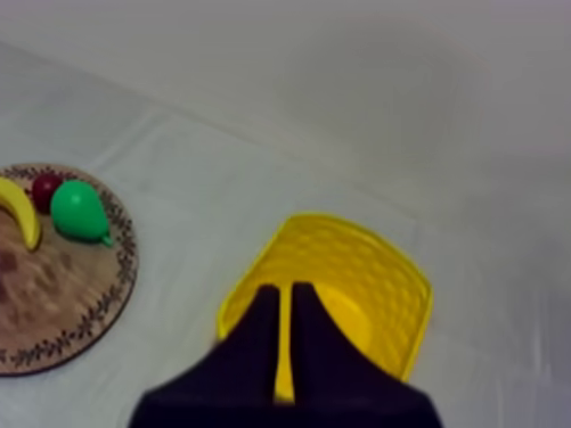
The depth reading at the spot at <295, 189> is 65.2 centimeters.
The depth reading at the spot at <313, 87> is 62.5 centimeters.
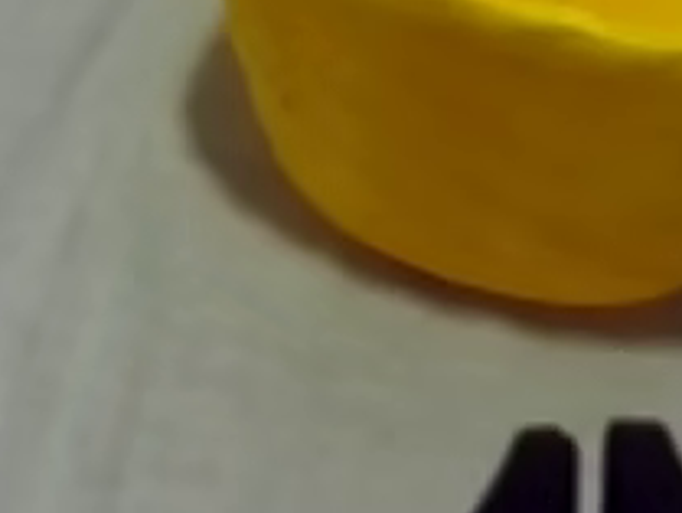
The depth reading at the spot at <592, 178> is 27.1 centimeters.
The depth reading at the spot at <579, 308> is 32.4 centimeters.
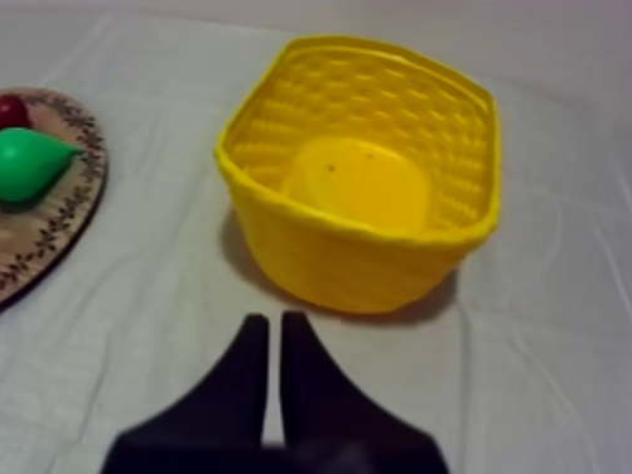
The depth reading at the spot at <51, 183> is 37.3 centimeters.
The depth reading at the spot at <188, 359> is 30.2 centimeters.
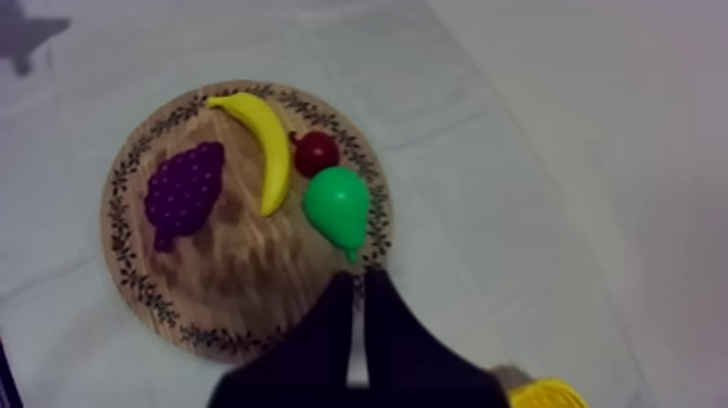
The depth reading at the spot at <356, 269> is 41.6 centimeters.
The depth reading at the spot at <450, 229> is 46.8 centimeters.
